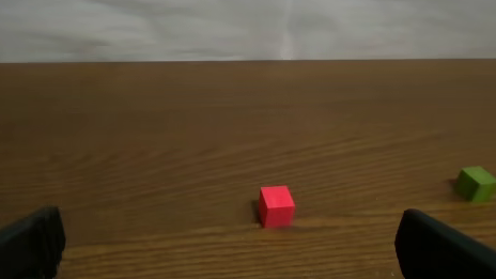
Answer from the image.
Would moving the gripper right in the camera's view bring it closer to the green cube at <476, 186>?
Yes

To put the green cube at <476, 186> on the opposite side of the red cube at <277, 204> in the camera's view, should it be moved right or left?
Left

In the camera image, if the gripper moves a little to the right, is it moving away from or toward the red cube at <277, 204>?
Toward

